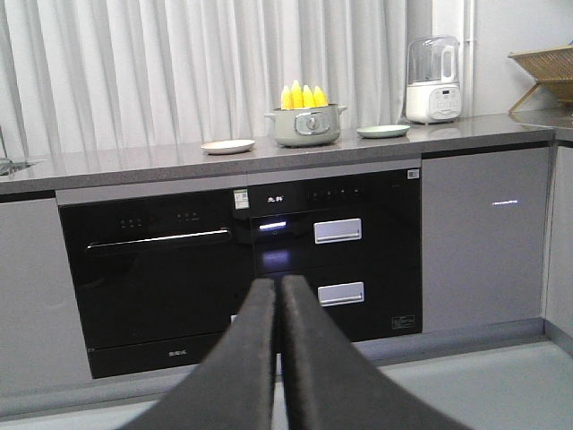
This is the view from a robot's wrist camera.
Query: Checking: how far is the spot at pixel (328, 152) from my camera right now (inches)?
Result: Its depth is about 56.0 in.
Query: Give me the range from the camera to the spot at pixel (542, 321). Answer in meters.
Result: The camera is 1.691 m from the spot at pixel (542, 321).
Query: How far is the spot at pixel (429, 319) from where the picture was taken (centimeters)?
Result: I'd estimate 162.7 cm.
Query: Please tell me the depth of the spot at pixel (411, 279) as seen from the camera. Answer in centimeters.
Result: I'd say 158.0 cm.
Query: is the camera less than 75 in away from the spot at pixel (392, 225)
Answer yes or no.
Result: yes
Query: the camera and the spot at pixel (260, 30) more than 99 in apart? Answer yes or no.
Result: no
